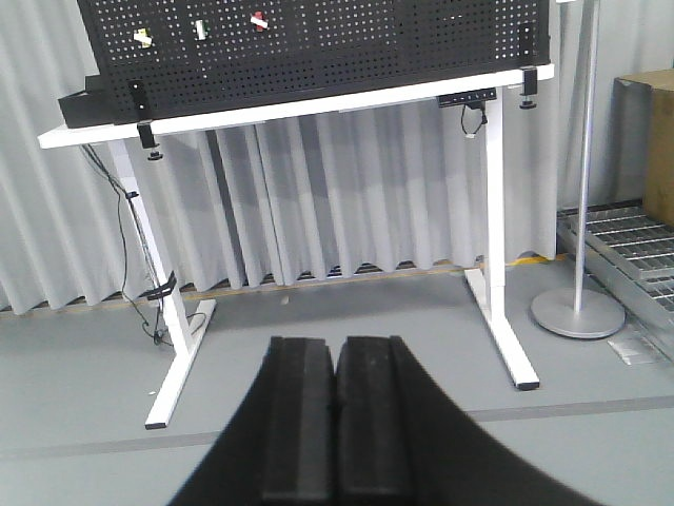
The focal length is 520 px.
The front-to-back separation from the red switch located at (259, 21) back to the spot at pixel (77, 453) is 0.3 m.
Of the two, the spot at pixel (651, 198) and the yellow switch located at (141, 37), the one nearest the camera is the yellow switch located at (141, 37).
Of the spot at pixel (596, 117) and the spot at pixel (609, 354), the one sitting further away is the spot at pixel (596, 117).
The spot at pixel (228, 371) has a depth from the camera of 1.7 m.
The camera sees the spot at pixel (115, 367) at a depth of 1.8 m.
